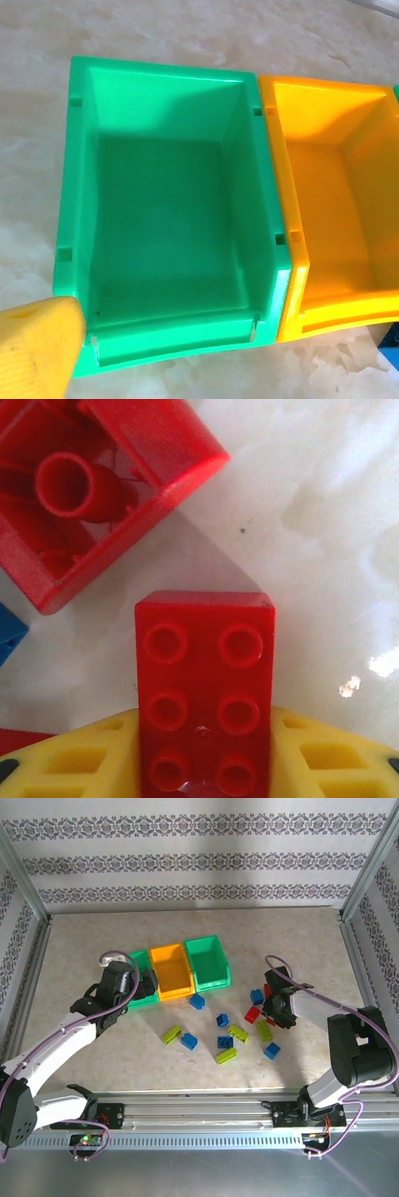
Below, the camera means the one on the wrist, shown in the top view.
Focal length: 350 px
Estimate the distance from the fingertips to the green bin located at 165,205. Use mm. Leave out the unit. 189
